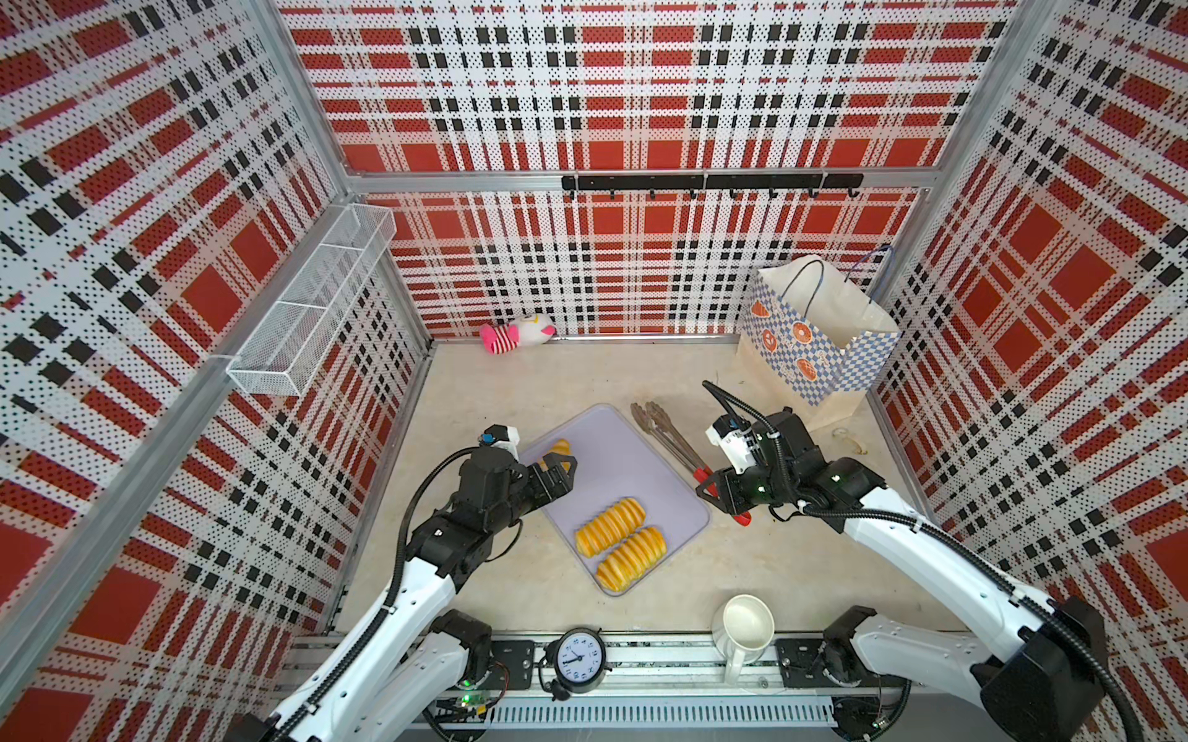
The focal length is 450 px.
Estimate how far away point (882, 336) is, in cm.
86.5
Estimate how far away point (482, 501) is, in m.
0.58
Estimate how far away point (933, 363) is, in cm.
96.2
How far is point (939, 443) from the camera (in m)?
0.95
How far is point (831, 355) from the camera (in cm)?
86.5
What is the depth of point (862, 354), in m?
0.92
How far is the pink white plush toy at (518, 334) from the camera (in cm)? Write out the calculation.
Edges: (481, 342), (554, 326)
True span ≈ 18.7 cm
Span in pixels = √((554 − 481)² + (342 − 326)²) = 75 px
Depth = focal length × true span ÷ span in pixels = 450 × 18.7 ÷ 75 = 112.2 cm
